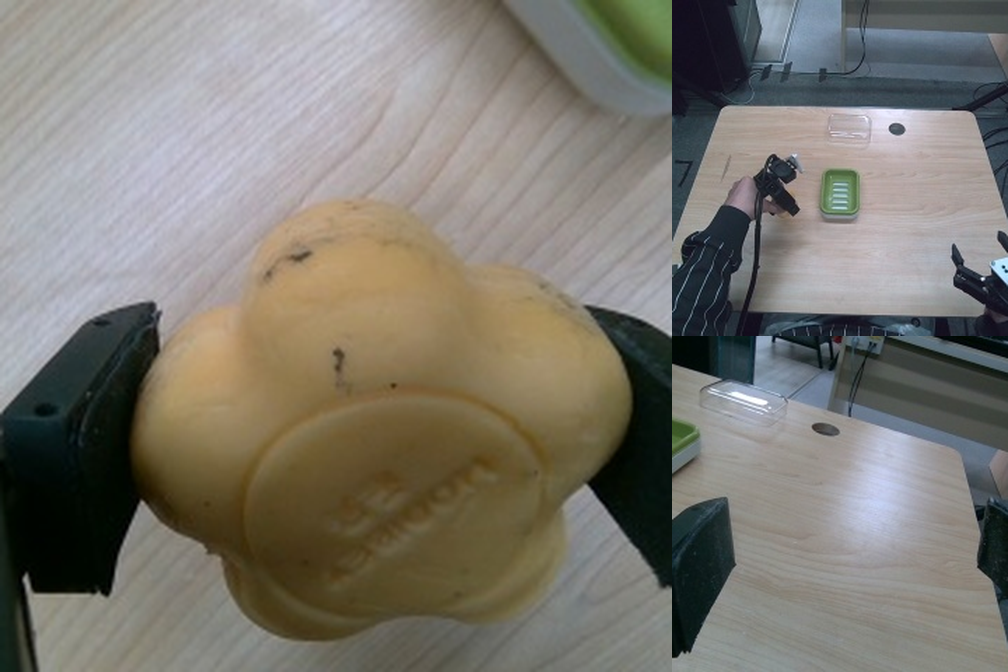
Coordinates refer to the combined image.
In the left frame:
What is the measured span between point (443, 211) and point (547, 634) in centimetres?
11.6

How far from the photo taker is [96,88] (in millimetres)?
141

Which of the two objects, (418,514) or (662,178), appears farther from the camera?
(662,178)

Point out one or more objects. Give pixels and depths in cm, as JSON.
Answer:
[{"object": "yellow flower-shaped soap", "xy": [376, 421], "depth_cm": 6.2}]

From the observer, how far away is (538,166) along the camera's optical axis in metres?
0.148

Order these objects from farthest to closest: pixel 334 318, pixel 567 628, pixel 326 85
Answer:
pixel 567 628, pixel 326 85, pixel 334 318

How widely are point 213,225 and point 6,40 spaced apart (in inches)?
2.56

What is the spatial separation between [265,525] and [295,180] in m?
0.099

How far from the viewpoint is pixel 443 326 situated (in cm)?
6.2

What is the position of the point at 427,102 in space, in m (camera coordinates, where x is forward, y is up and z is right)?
(0.145, 0.055, 0.021)

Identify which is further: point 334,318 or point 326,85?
point 326,85

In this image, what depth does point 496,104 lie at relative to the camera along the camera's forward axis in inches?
5.73

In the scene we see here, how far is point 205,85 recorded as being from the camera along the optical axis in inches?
5.58

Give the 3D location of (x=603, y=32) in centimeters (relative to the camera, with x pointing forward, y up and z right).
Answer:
(11.2, 5.5, 4.8)

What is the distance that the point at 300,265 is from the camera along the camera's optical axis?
2.54 inches

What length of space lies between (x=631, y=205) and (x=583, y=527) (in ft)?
0.271

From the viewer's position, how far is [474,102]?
0.145 meters

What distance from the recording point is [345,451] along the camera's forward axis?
0.063 m
